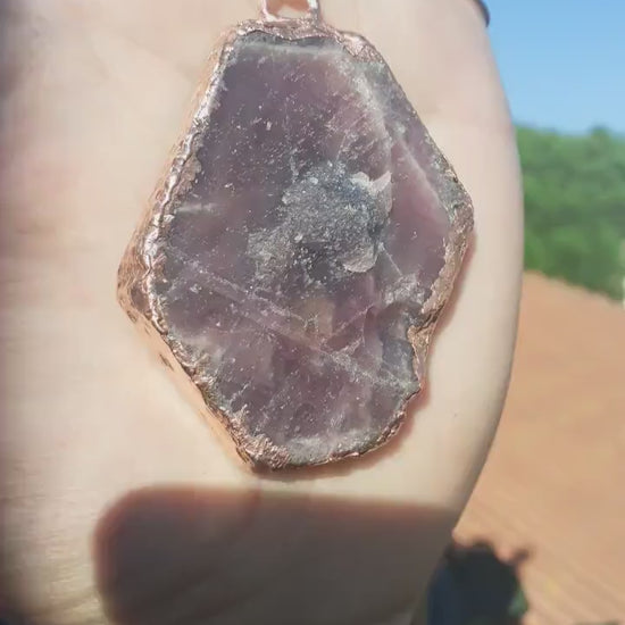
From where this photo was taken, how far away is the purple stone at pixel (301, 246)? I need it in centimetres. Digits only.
14.5
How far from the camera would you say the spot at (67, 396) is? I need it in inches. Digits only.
5.5
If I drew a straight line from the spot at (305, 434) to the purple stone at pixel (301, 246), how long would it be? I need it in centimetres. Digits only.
2.1
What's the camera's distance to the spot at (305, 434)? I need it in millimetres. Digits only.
144
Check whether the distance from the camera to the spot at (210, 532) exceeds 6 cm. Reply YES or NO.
YES
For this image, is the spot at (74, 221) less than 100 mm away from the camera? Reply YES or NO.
NO
